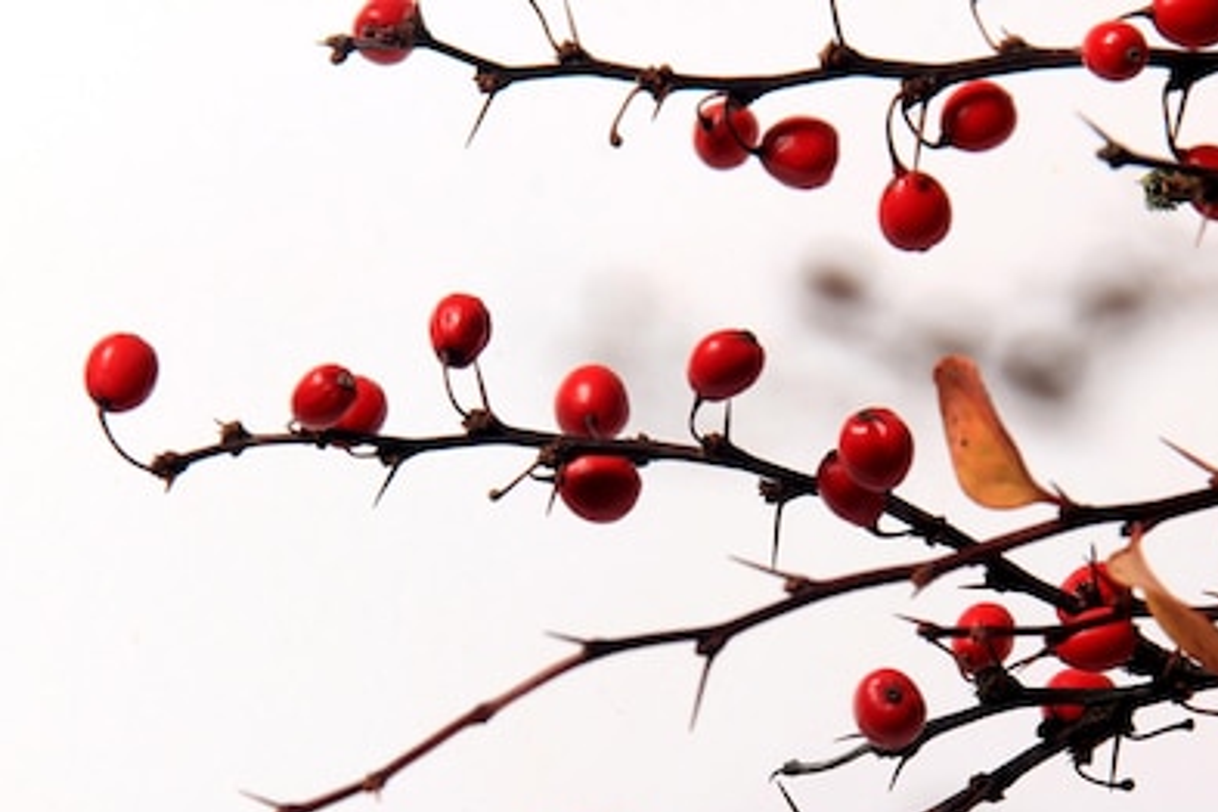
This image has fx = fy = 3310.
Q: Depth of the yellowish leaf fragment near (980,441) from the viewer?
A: 36.3 centimeters
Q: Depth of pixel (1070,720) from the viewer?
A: 41.8 centimeters
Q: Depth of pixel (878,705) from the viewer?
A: 39.7 centimeters
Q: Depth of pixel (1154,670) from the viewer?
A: 41.3 centimeters
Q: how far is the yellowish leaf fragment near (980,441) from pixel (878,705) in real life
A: 4.6 centimeters
